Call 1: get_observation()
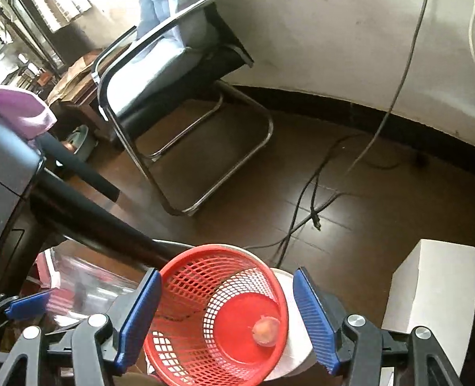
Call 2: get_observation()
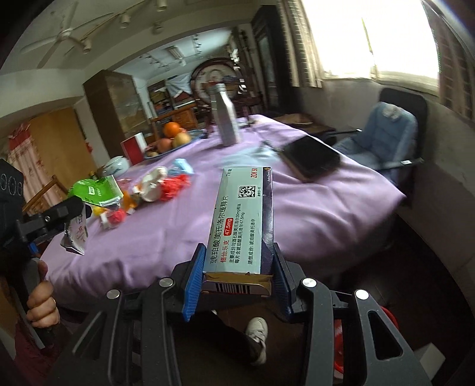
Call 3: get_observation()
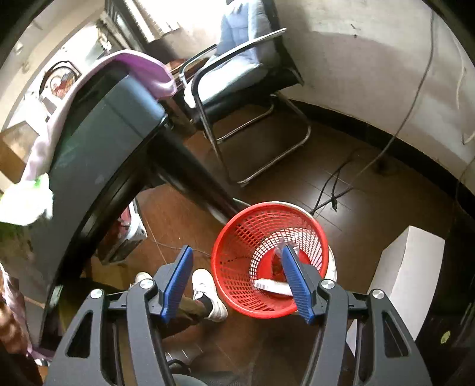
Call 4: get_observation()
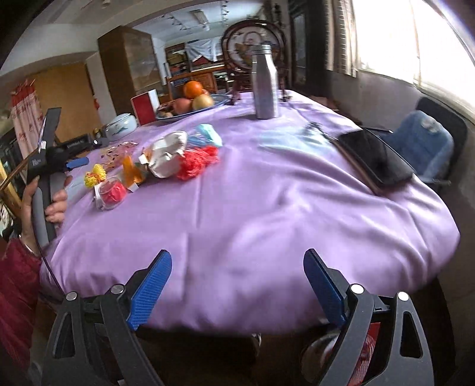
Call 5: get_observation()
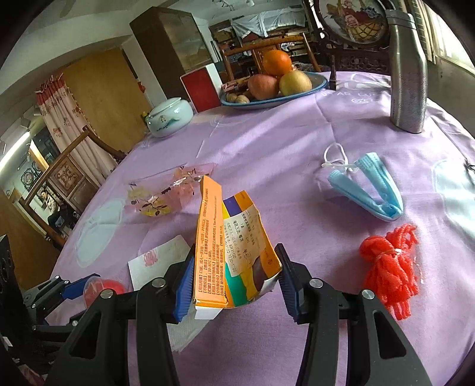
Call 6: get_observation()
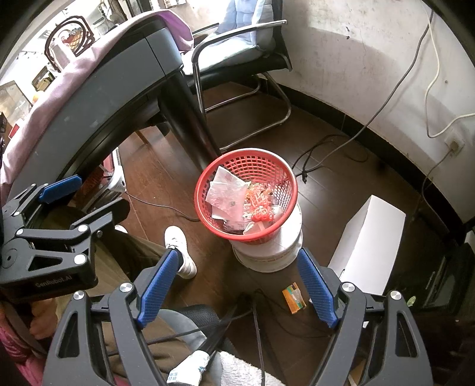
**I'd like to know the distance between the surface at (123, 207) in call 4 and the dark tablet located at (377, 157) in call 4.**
41.4cm

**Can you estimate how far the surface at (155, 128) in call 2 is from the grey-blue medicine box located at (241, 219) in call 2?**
155.4cm

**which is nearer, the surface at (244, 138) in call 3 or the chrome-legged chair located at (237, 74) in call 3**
the chrome-legged chair located at (237, 74) in call 3

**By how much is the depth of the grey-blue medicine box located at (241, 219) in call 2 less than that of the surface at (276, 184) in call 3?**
74.6cm

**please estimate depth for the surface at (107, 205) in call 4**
25.3cm

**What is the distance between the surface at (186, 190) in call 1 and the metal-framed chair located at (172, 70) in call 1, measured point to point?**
54.9cm

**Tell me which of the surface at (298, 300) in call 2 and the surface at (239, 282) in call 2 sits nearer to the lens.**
the surface at (298, 300) in call 2

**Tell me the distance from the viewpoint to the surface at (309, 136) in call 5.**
25.0cm

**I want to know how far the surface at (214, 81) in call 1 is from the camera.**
67.6cm

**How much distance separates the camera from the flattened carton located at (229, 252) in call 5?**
12.5cm

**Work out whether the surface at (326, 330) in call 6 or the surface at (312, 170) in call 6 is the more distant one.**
the surface at (312, 170) in call 6

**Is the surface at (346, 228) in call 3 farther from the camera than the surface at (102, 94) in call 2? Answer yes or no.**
no

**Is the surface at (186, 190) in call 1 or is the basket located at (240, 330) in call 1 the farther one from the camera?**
the surface at (186, 190) in call 1

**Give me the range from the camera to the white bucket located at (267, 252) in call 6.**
47.2cm

